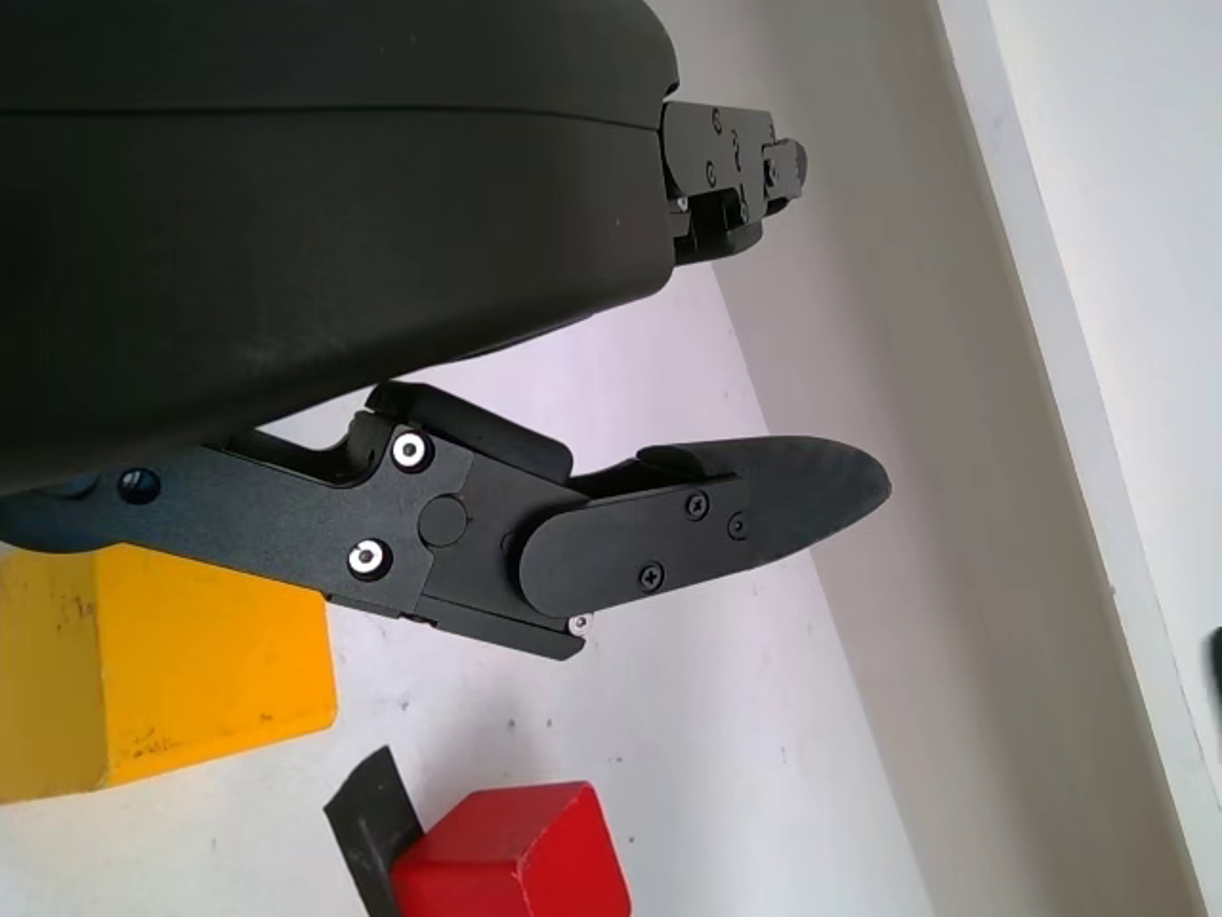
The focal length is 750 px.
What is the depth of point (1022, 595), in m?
0.622
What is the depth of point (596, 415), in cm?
42.3
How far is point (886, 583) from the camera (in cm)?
66.0
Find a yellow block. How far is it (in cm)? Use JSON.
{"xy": [149, 663], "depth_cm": 13.7}
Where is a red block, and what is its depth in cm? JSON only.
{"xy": [527, 851], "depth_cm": 21.4}
